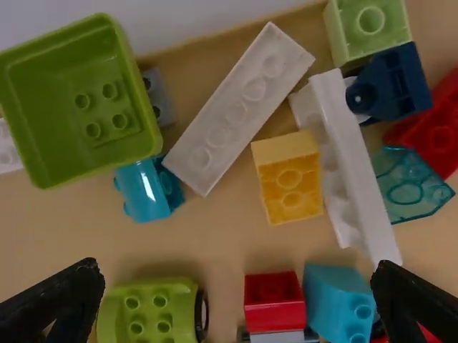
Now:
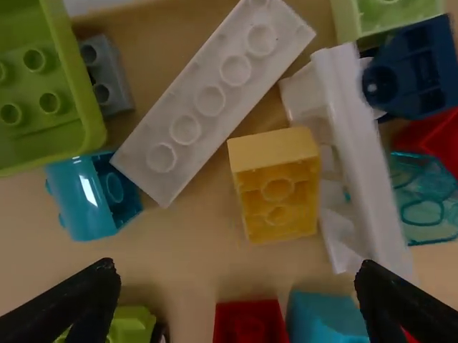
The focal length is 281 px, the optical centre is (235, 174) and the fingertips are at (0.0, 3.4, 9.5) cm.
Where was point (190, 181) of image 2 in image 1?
[223, 176]
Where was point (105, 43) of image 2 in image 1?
[158, 75]
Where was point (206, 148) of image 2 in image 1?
[234, 149]
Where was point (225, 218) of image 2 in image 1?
[251, 204]
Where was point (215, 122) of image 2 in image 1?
[241, 129]
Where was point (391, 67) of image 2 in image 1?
[372, 83]
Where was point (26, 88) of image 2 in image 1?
[103, 111]
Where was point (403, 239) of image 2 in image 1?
[389, 219]
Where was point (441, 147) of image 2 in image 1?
[417, 142]
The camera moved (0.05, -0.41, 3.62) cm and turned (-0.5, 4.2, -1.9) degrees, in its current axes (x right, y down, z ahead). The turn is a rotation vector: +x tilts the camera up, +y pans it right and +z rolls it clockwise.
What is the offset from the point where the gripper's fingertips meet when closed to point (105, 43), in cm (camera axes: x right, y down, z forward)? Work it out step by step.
In image 1: (158, 75)
Lens distortion: small
With the camera's turn undone = (158, 75) rotated by (0.5, -4.2, 1.9) degrees = (139, 67)
Parallax in x = 139 - 105 = 34 px
Pixels from centre = 139 - 235 = -96 px
Depth = (focal length · move right - pixels from centre · move ahead) / parallax = (281 · 0.05 - (-96) · 3.62) / 34 = (14.05 - (-347.52)) / 34 = 361.57 / 34 = 10.6 cm
Right of the camera = (x - centre x) · depth / focal length = (105 - 235) · 10.6 / 281 = -4.9 cm
Down from the camera = (y - centre y) · depth / focal length = (43 - 174) · 10.6 / 281 = -4.9 cm
Offset = (right, down, depth) - fingertips = (-4.9, -4.9, 10.6) - (0.0, 3.4, 9.5) = (-4.9, -8.3, 1.1) cm
Between the fingers? no
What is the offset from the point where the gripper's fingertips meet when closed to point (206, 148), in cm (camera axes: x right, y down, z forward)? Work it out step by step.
In image 1: (234, 149)
Lens distortion: small
With the camera's turn undone = (234, 149) rotated by (0.5, -4.2, 1.9) degrees = (214, 146)
Parallax in x = 214 - 206 = 8 px, too small to triangulate
Estimated depth ≈ 12.0 cm
Right of the camera = (x - centre x) · depth / focal length = (206 - 235) · 12.0 / 281 = -1.2 cm
Down from the camera = (y - centre y) · depth / focal length = (148 - 174) · 12.0 / 281 = -1.1 cm
Offset = (right, down, depth) - fingertips = (-1.2, -1.1, 12.0) - (0.0, 3.4, 9.5) = (-1.2, -4.5, 2.5) cm
Between the fingers? no
